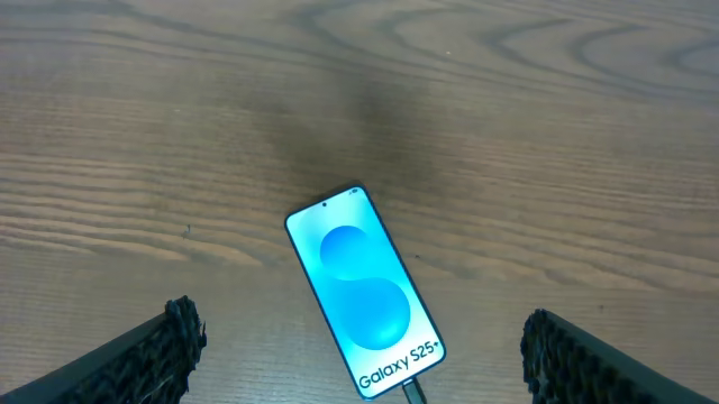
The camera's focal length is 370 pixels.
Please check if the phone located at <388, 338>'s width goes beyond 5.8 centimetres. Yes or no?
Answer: yes
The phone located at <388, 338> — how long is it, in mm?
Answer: 155 millimetres
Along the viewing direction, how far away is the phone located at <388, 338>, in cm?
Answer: 28.2 centimetres
